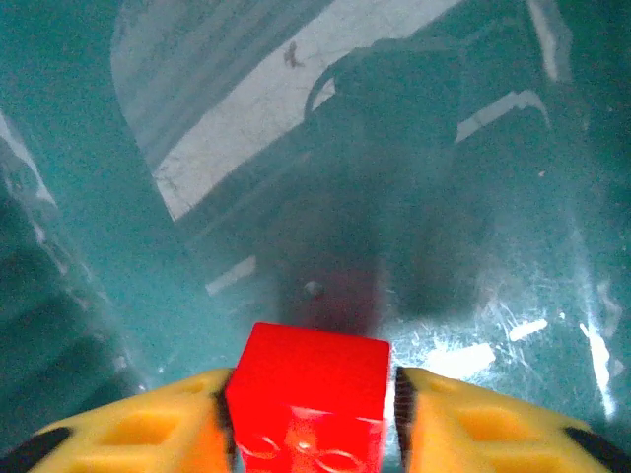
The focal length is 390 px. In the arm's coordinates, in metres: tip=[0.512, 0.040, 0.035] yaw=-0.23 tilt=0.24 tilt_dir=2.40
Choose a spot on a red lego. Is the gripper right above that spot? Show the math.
Red lego: at (306, 393)
Going straight down, the gripper lands at: (318, 387)
Error right in the picture ~ 0.001 m
Error up in the picture ~ 0.010 m
Picture right, in the arm's axes = (cos(yaw), sin(yaw)) = (cos(-0.23), sin(-0.23)) = (0.974, -0.228)
Picture up, in the arm's axes = (-sin(yaw), cos(yaw)) = (0.228, 0.974)
Move = error right * picture right + error up * picture up = 0.001 * (0.974, -0.228) + 0.010 * (0.228, 0.974) = (0.003, 0.010) m
Target = tip + move = (0.512, 0.040) + (0.003, 0.010) = (0.515, 0.050) m
Length of the move = sqrt(0.003**2 + 0.010**2) = 0.010 m
Lined up (within 0.02 m)? 0.010 < 0.02, so yes
